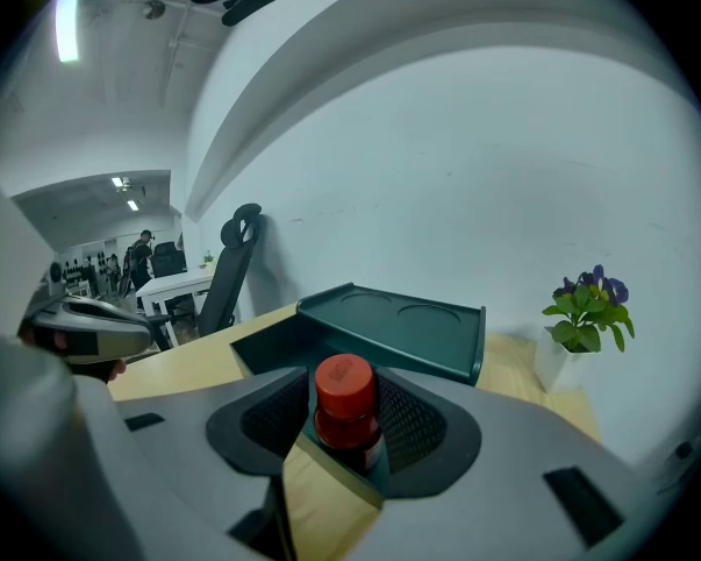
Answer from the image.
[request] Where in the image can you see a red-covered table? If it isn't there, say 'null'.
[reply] null
